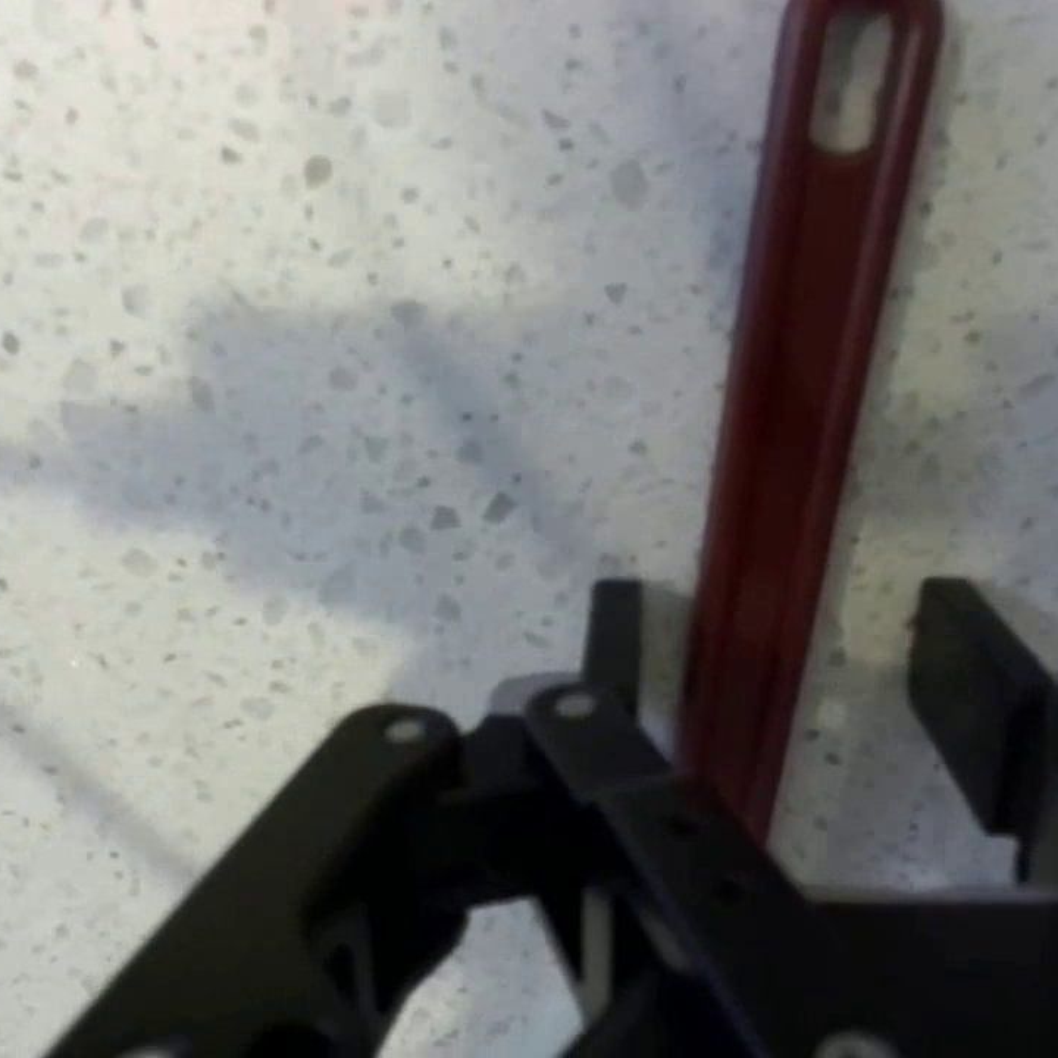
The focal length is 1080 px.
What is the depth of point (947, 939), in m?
0.09
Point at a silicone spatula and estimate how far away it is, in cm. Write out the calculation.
Location: (803, 412)
Edge pixels: (725, 399), (857, 422)
Size in the image = √((857 − 725)² + (422 − 399)²) = 134 px
Real size ≈ 1.9 cm
Distance = focal length × real size / size in the image = 1080 × 1.9 / 134 = 15.3 cm
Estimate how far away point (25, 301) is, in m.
0.15
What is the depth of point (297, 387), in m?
0.15
